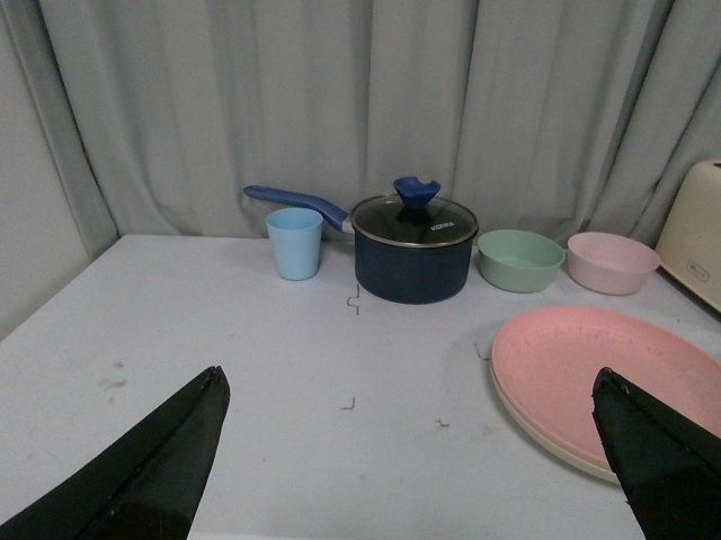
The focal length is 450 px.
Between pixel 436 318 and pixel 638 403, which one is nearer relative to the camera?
pixel 638 403

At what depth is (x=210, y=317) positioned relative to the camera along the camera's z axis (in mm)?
553

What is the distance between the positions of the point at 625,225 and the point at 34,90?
32.93 inches

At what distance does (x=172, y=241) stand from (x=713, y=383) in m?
0.725

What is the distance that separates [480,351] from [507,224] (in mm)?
268

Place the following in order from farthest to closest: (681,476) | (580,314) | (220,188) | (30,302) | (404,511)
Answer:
(220,188) > (30,302) > (580,314) > (404,511) > (681,476)

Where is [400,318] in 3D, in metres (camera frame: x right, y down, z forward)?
(0.049, 0.052, 0.556)

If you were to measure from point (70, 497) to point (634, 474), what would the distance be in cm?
9.7

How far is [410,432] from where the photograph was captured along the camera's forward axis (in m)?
0.405

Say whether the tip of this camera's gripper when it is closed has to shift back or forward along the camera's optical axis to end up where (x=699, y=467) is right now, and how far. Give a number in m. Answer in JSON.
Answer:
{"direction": "back", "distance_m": 0.029}

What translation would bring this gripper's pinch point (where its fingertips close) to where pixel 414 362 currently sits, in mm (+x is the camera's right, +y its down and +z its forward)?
(49, 72, 384)

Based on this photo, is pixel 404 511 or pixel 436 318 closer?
pixel 404 511

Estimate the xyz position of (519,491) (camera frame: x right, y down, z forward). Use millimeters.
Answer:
(128, 173, 359)

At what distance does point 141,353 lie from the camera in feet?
1.627

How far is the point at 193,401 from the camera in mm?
85

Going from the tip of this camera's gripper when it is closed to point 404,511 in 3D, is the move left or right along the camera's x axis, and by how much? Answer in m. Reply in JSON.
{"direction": "right", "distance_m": 0.025}

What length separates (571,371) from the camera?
47.0 cm

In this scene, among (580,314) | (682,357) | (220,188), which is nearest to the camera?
(682,357)

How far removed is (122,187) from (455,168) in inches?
19.57

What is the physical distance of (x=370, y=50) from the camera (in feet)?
1.840

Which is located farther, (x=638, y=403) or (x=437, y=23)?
(x=437, y=23)

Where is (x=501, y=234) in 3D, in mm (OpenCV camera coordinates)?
(214, -64, 680)

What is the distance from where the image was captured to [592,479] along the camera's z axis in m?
0.368

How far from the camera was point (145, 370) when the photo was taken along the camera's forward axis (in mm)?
473

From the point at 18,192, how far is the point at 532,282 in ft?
2.147

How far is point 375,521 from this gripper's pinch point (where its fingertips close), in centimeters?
28.6

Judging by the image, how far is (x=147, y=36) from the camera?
0.558 m
